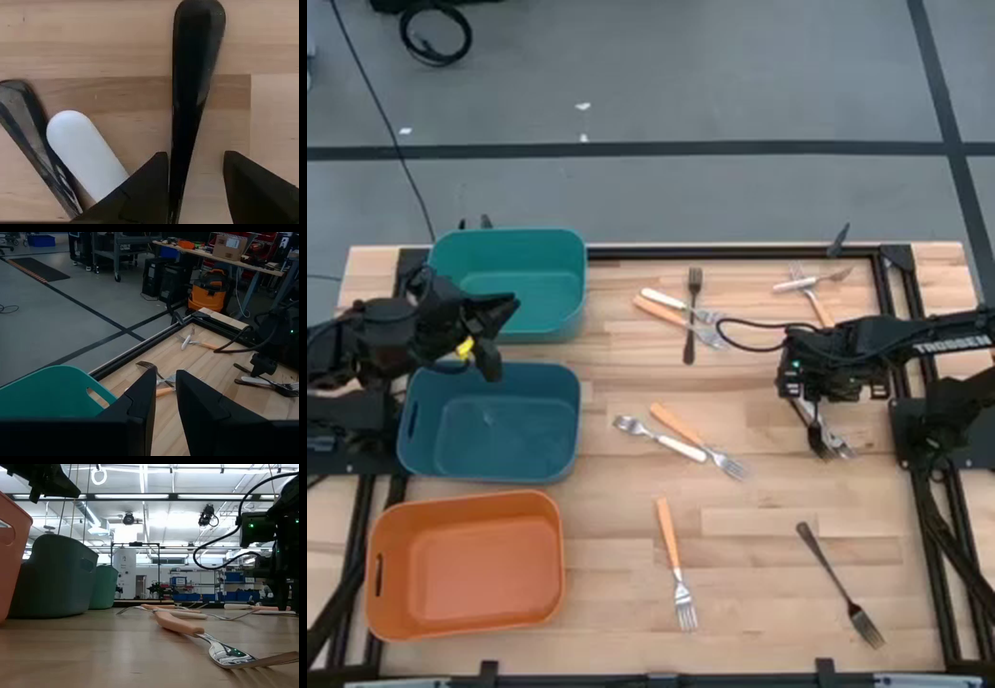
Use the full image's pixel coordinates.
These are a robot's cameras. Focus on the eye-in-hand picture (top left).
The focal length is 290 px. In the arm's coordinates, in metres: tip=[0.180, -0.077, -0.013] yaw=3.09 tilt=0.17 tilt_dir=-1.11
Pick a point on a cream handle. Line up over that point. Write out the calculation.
Cream handle: at (88, 161)
Where the gripper would land: (199, 160)
Offset right in the picture ≈ -0.042 m
Offset up in the picture ≈ 0.001 m
Picture right, in the arm's axes = (cos(yaw), sin(yaw)) = (cos(3.09), sin(3.09)) = (-0.999, 0.052)
Picture up, in the arm's axes = (-sin(yaw), cos(yaw)) = (-0.052, -0.999)
Move = offset right × picture right + offset up × picture up = -0.042 × (-0.999, 0.052) + 0.001 × (-0.052, -0.999) = (0.042, -0.003) m
Goal = tip + move = (0.180, -0.077) + (0.042, -0.003) = (0.222, -0.080) m
Length of the move = √(0.042² + (-0.003)²) = 0.042 m
Lined up to begin with (within 0.02 m)? 0.042 ≥ 0.02, so no
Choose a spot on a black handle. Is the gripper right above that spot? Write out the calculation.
Black handle: at (191, 76)
Where the gripper would land: (199, 160)
Offset right in the picture ≈ -0.004 m
Offset up in the picture ≈ 0.033 m
Picture right, in the arm's axes = (cos(yaw), sin(yaw)) = (cos(3.09), sin(3.09)) = (-0.999, 0.052)
Picture up, in the arm's axes = (-sin(yaw), cos(yaw)) = (-0.052, -0.999)
Move = offset right × picture right + offset up × picture up = -0.004 × (-0.999, 0.052) + 0.033 × (-0.052, -0.999) = (0.002, -0.033) m
Goal = tip + move = (0.180, -0.077) + (0.002, -0.033) = (0.182, -0.110) m
Length of the move = √(0.002² + (-0.033)²) = 0.033 m
Lined up (within 0.02 m)? 0.033 ≥ 0.02, so no
